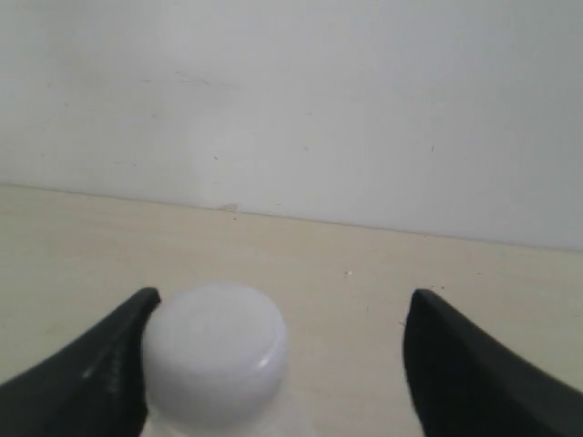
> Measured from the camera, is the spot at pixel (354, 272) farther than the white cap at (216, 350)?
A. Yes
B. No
A. Yes
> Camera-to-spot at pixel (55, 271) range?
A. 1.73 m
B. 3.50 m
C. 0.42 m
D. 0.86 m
C. 0.42 m
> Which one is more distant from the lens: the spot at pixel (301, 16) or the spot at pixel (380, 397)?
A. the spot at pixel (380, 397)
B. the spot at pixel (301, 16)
B. the spot at pixel (301, 16)
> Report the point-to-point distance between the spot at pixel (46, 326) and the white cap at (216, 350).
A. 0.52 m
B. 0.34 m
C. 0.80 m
B. 0.34 m
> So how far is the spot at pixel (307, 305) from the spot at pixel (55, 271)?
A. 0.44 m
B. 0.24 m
B. 0.24 m
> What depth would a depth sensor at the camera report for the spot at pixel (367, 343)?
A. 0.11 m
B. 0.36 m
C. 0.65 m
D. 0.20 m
B. 0.36 m
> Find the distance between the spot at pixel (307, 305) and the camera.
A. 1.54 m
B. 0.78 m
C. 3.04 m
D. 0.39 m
D. 0.39 m
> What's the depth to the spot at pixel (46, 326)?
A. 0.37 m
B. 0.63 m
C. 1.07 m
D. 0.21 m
A. 0.37 m
